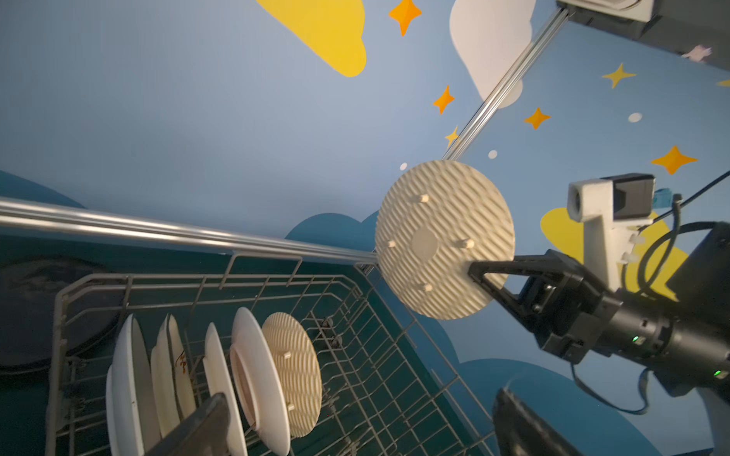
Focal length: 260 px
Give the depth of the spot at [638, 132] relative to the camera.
~64.4 centimetres
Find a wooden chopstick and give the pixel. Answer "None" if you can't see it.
None
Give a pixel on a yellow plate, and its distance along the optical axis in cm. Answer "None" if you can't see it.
[441, 240], 28.7 centimetres
